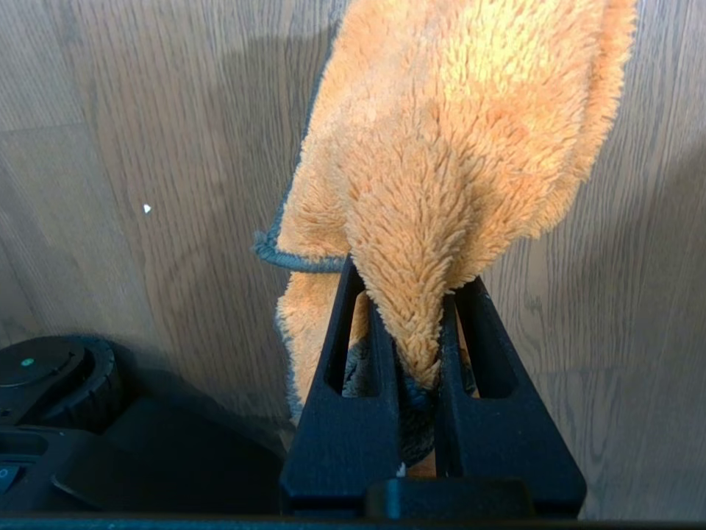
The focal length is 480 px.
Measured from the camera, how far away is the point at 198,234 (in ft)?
1.507

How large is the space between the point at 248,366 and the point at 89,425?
0.159m

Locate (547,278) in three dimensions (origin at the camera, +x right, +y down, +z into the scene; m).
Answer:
(0.194, 0.013, 0.465)

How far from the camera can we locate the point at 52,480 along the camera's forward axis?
32.8 centimetres

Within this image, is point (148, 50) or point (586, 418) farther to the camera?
point (586, 418)

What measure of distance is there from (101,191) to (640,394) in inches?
23.68

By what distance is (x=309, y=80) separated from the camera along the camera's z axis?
39.5cm

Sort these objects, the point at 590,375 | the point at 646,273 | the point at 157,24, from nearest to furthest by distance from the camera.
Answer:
the point at 157,24 → the point at 646,273 → the point at 590,375

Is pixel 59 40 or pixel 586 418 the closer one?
pixel 59 40

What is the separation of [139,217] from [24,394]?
0.611ft

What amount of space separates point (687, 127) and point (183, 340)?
1.736 feet

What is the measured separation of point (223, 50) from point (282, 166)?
10.5cm

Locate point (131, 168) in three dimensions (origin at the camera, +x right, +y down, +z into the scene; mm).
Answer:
(-205, -89, 434)

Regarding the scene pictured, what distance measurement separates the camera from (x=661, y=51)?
14.67 inches

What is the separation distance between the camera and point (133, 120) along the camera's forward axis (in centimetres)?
41.6

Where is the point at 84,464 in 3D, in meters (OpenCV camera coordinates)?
(-0.199, 0.147, 0.348)

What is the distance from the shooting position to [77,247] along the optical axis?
0.471 meters

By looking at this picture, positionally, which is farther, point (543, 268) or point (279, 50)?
point (543, 268)

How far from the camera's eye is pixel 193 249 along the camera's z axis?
18.37 inches

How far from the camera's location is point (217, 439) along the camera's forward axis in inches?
19.34

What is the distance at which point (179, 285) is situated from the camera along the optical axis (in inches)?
19.07

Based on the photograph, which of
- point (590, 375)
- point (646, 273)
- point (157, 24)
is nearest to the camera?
point (157, 24)

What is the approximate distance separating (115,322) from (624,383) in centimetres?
55.9
